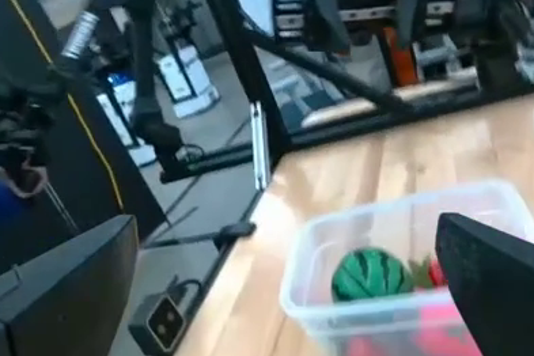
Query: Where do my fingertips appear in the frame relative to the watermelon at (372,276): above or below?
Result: Above.
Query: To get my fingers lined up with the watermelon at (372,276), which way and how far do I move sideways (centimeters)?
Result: 8.4 centimeters right.
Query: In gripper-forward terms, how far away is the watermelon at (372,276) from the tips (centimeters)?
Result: 17.7 centimeters.
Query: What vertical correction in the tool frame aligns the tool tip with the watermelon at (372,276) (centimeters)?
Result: 14.1 centimeters down.
